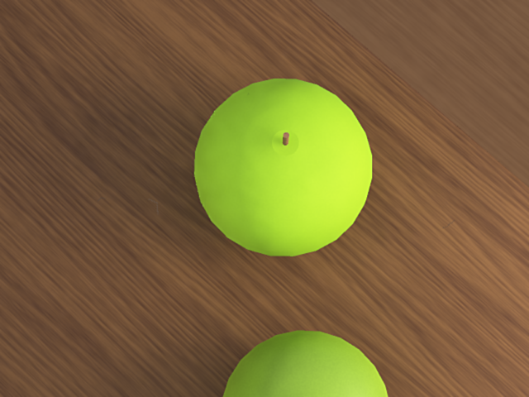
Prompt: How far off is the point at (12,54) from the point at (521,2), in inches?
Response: 31.1

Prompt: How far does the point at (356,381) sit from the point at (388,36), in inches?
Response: 31.5

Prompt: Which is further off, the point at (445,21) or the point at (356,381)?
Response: point at (445,21)

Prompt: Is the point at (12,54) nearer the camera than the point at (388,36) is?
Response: Yes.

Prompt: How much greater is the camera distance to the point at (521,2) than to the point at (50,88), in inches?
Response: 26.5

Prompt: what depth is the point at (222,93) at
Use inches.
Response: 22.4

